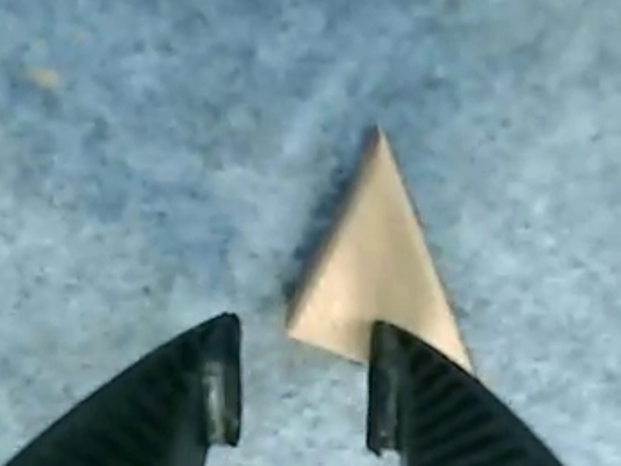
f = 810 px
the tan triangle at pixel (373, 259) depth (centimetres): 12
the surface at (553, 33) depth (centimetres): 10
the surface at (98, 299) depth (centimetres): 13
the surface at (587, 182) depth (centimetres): 11
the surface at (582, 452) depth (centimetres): 14
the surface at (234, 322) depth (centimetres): 12
